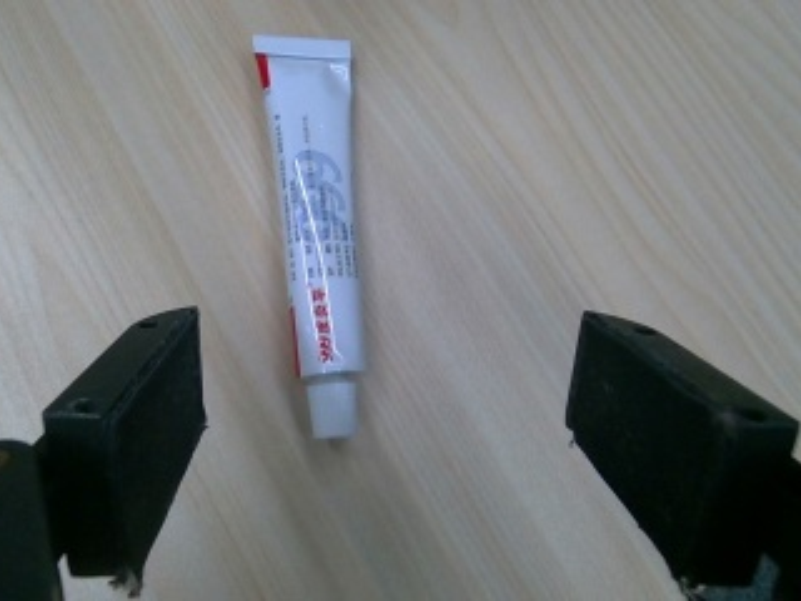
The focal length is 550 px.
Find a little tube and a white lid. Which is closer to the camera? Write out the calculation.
Little tube: at (304, 63), depth ≈ 18.6 cm
White lid: at (331, 394), depth ≈ 15.9 cm
Depths: 15.9 < 18.6
Closer to the camera: white lid
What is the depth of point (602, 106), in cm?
21.1
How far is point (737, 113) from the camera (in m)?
0.22
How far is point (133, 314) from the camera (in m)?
0.17
